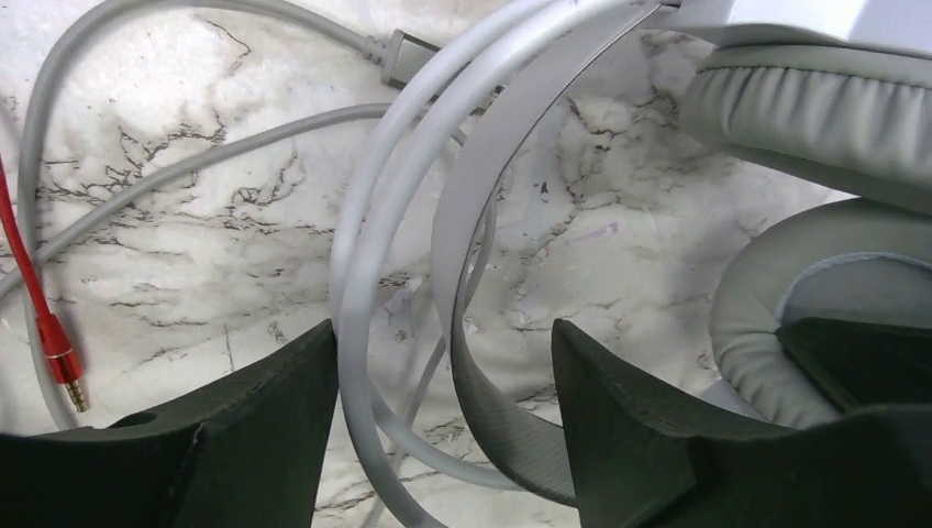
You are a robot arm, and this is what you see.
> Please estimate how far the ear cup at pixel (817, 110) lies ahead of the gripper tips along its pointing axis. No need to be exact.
The ear cup at pixel (817, 110) is 3 centimetres ahead.
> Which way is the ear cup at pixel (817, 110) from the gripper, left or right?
I'd say right.
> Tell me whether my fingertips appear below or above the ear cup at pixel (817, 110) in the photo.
The fingertips appear below the ear cup at pixel (817, 110) in the photo.
